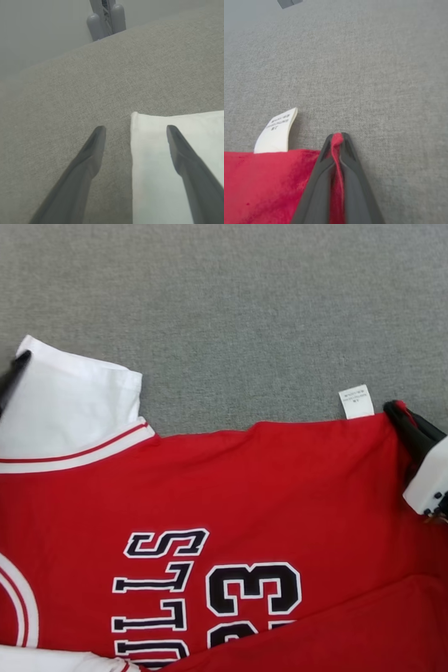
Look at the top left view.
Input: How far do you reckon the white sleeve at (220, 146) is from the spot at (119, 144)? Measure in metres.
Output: 0.093 m
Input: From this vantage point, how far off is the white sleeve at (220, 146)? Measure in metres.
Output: 0.121 m
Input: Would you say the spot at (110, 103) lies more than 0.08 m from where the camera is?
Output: Yes
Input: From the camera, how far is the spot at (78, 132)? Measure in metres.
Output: 0.161 m
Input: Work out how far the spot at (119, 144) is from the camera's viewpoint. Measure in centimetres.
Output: 14.6 cm
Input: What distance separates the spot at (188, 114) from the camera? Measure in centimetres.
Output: 14.3 cm
